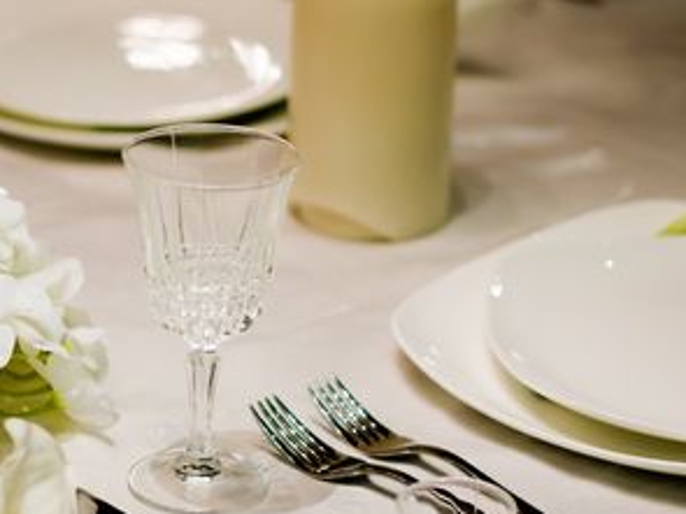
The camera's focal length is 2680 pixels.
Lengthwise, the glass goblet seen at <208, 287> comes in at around 0.167 m.
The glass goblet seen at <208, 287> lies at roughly 1.156 m from the camera.
